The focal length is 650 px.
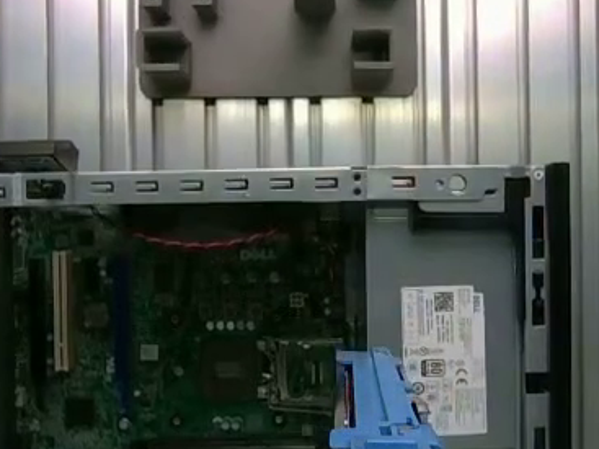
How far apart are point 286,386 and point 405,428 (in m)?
0.32

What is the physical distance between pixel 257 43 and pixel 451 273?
0.836 feet

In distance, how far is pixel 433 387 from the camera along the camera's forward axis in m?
0.33

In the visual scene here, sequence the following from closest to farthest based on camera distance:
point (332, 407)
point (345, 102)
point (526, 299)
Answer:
point (526, 299)
point (332, 407)
point (345, 102)

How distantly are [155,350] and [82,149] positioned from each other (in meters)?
0.16

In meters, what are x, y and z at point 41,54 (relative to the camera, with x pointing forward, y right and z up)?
(0.508, -0.196, 0.129)

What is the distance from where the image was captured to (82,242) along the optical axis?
1.581 ft

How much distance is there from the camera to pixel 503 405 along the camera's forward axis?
1.067 feet

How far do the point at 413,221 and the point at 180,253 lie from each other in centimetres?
21.0

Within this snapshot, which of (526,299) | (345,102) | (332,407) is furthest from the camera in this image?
(345,102)

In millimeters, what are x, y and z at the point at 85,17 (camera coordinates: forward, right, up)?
(506, -162, 158)

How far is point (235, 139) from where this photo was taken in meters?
0.50

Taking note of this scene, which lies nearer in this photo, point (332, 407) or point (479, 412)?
point (479, 412)

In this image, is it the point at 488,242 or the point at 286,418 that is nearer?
the point at 488,242

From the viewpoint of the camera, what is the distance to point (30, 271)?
1.566 ft

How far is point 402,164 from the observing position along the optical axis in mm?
491

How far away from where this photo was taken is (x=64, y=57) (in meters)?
0.51

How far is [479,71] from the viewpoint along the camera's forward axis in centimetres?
49.1

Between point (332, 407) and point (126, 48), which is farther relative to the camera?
point (126, 48)

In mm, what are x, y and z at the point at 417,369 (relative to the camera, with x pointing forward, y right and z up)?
(329, 61, -75)

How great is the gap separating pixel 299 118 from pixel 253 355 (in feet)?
0.59

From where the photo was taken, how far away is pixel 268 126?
0.50 metres

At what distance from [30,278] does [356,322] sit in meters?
0.24
